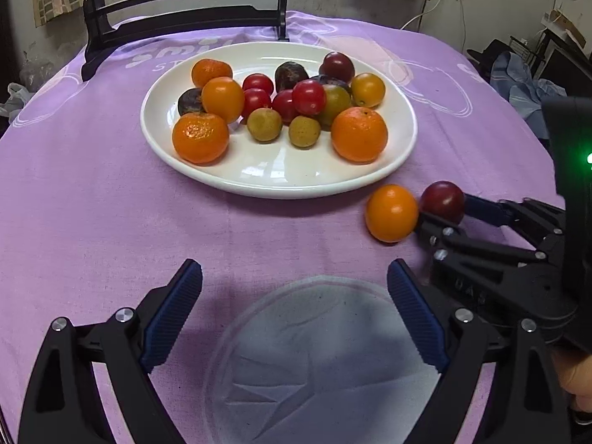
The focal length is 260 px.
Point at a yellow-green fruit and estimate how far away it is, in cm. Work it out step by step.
Location: (303, 129)
Edges: (300, 147), (308, 117)
Apparent span = √((308 - 300)² + (147 - 117)²) = 31 px
Actual span ≈ 2.4 cm
Distance = focal length × actual span / apparent span = 260 × 2.4 / 31 = 20.1 cm
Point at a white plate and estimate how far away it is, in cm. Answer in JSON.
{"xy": [275, 169], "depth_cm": 19.2}
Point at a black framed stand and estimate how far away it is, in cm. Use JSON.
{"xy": [106, 39], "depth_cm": 30.9}
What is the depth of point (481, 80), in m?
0.374
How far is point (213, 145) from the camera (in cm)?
17.1
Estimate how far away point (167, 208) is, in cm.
16.9
